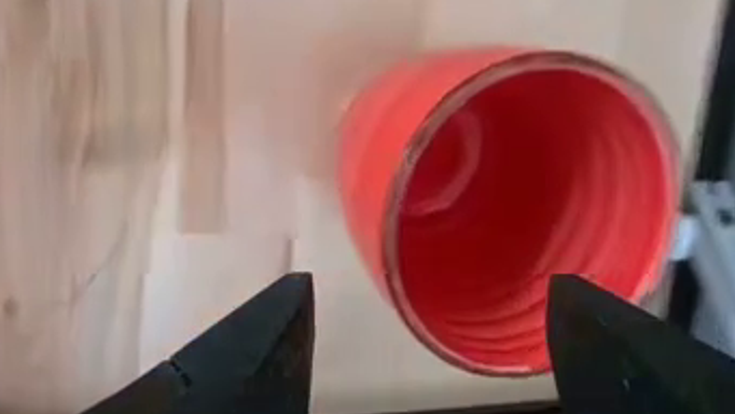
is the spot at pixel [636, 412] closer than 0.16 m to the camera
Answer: yes
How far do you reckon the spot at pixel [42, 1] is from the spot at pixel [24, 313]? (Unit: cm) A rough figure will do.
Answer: ~11 cm
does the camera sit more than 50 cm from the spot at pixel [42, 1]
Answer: no
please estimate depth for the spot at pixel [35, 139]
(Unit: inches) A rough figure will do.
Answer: ~9 in
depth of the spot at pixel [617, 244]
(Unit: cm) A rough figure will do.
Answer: ~20 cm
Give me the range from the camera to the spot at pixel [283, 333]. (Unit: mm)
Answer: ~83 mm
